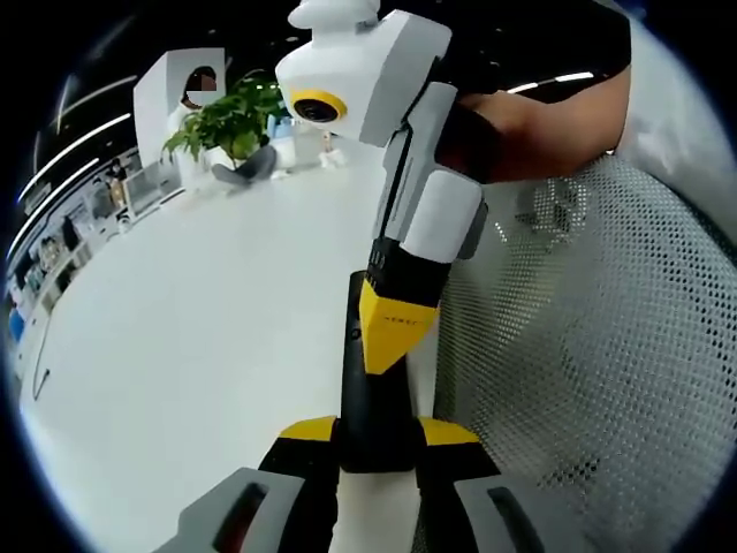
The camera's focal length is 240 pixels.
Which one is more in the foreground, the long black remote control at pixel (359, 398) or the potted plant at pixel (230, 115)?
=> The nearer to the camera, of the long black remote control at pixel (359, 398) and the potted plant at pixel (230, 115), is the long black remote control.
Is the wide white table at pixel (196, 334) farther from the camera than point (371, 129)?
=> yep
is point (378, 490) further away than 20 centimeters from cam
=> nope
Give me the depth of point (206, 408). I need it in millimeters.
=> Along the camera's viewing axis, point (206, 408) is 120 millimeters out.
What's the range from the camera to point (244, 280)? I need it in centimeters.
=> The z-distance from the camera to point (244, 280) is 22 centimeters.
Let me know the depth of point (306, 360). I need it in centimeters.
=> Point (306, 360) is at a depth of 15 centimeters.
